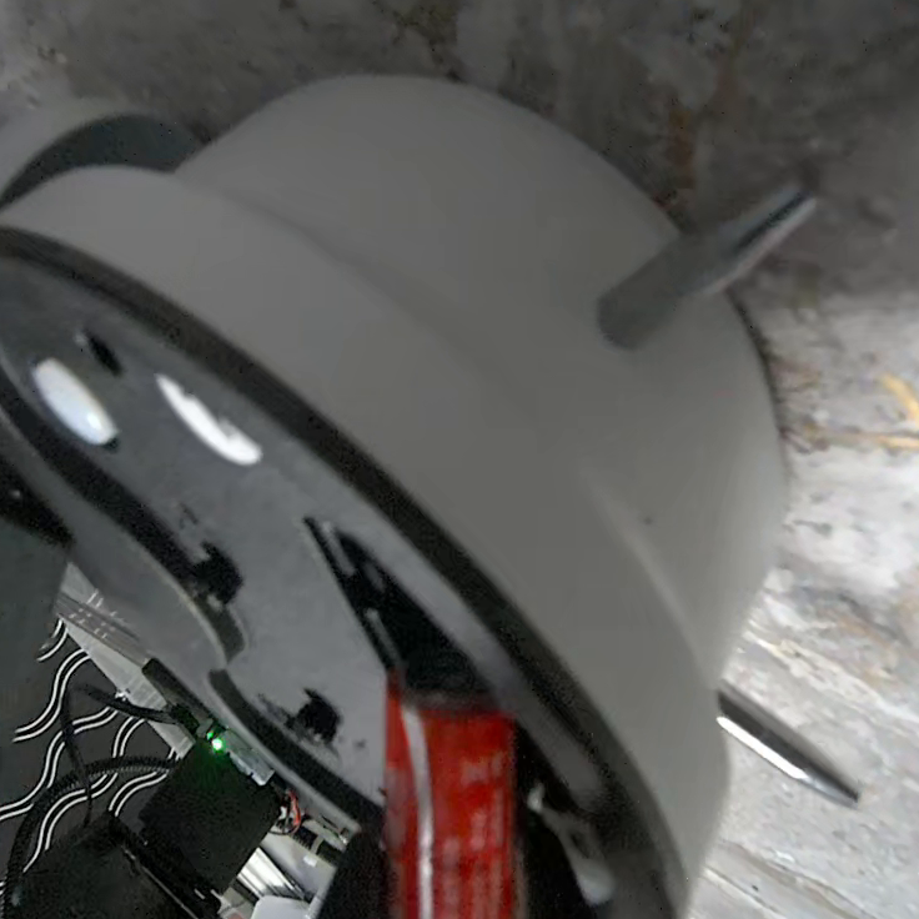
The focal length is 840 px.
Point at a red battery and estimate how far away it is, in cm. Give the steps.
Pixel: (452, 772)
Opposite edges: (389, 911), (516, 909)
Size in the image = sqrt((516 - 389)**2 + (911 - 909)**2) = 127 px
Actual size ~ 1.2 cm
Depth = focal length * actual size / size in the image = 840 * 1.2 / 127 = 7.9 cm
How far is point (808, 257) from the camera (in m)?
0.09
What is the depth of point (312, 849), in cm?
54.9
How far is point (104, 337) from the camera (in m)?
0.08
